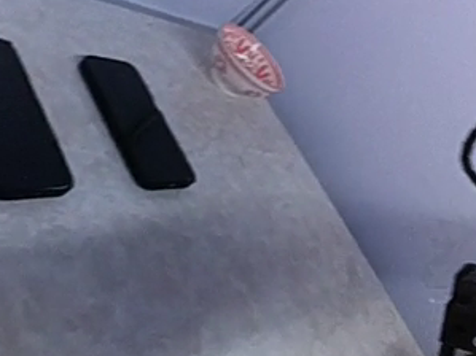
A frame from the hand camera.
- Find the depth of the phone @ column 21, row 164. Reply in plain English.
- Roughly 38.3 centimetres from the viewpoint.
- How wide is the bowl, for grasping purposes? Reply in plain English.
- My estimate is 9.4 centimetres.
